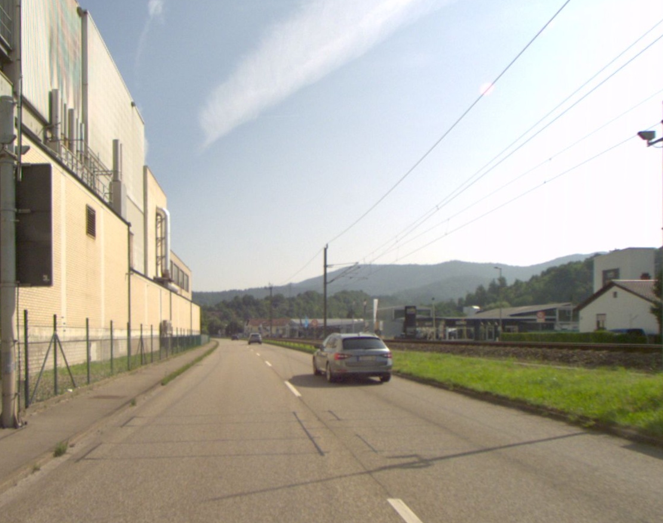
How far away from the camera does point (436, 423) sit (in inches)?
380

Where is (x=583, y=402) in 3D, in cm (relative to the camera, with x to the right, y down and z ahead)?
(423, 251, 1009)

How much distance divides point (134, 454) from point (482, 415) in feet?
21.9

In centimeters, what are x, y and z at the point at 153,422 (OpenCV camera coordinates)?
(-345, 307, 968)

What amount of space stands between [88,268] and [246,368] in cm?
832

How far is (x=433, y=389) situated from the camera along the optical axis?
48.6 feet

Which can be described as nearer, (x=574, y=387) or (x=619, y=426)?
(x=619, y=426)

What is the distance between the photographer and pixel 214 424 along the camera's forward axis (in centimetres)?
946

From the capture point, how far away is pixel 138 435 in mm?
8397

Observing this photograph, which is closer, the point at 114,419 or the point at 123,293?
the point at 114,419

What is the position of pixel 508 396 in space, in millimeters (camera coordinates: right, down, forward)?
(3464, 2805, 11569)

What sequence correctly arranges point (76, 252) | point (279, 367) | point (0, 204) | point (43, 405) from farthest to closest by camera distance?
point (279, 367) > point (76, 252) > point (43, 405) > point (0, 204)

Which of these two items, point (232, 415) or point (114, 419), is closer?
point (114, 419)

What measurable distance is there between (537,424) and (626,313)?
4478 cm

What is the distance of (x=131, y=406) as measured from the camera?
36.4ft

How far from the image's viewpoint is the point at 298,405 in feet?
39.4

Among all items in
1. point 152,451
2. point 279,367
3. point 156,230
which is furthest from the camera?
point 156,230

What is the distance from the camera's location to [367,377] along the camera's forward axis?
1337 centimetres

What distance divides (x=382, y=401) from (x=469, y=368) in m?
6.13

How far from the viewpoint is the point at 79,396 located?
1222 centimetres

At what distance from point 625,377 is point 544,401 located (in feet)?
9.79

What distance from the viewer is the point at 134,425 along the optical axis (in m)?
9.34

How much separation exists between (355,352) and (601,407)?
5691 millimetres
